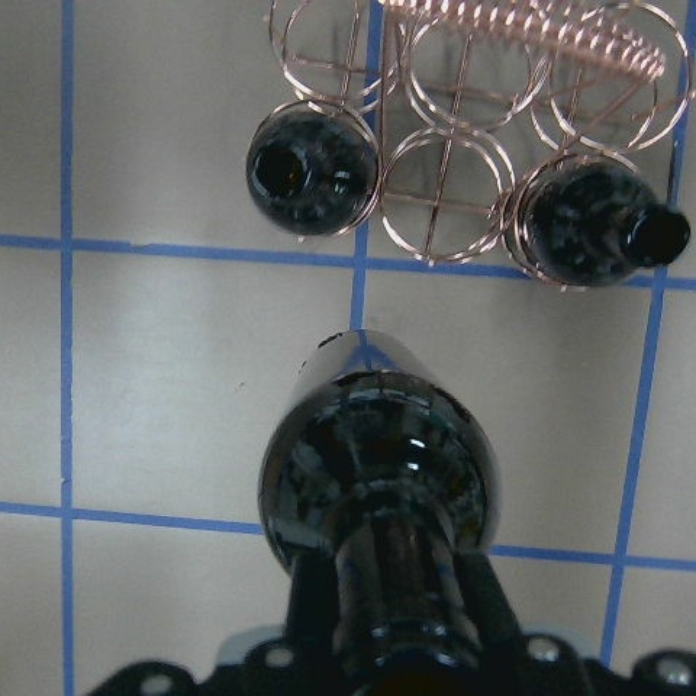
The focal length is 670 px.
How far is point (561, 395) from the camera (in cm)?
54.9
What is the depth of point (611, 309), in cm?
53.5
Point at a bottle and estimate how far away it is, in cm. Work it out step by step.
Pixel: (593, 225)
Opposite edges: (552, 280), (639, 179)
Size in pixels = sqrt((639 - 552)^2 + (280 - 179)^2) = 133 px
Actual size ≈ 7.2 cm
Distance = focal length * actual size / size in pixels = 670 * 7.2 / 133 = 36.3 cm
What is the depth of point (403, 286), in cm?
54.3
